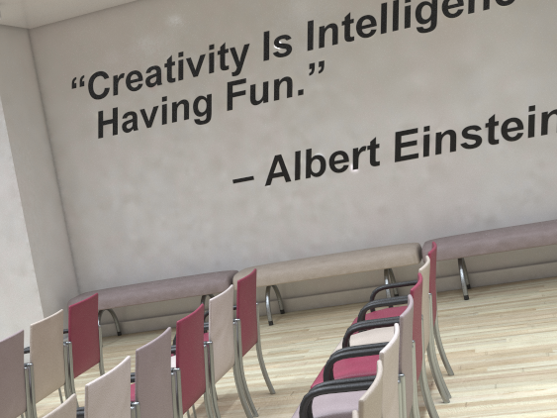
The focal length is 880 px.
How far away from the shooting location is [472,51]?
27.7ft

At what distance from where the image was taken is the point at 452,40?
8.49m

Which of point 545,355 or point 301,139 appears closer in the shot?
point 545,355

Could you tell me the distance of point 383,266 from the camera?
831 cm

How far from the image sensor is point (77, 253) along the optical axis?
381 inches

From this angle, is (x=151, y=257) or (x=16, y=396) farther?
(x=151, y=257)

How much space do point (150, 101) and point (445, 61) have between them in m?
3.07

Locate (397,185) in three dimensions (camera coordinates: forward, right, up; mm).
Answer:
(8772, 1163, 234)

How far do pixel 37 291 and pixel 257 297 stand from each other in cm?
228

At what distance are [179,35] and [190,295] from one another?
8.91 feet

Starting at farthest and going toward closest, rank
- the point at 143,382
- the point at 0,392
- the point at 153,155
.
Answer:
the point at 153,155, the point at 0,392, the point at 143,382

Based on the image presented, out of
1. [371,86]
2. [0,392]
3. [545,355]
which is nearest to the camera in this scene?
[0,392]

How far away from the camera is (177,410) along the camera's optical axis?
4.71 metres

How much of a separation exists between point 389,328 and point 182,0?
4.98 m

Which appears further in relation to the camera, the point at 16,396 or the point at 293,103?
the point at 293,103

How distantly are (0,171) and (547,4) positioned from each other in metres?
5.59

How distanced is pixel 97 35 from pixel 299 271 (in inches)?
133

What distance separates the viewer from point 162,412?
14.5 feet

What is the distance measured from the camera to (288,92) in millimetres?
8913

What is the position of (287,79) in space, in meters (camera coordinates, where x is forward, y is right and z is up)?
(8.90, 0.09, 1.31)

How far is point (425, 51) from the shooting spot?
8554 mm

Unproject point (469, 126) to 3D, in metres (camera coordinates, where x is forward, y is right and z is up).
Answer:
(8.54, 1.82, 0.80)

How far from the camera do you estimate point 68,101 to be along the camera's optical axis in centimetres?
950
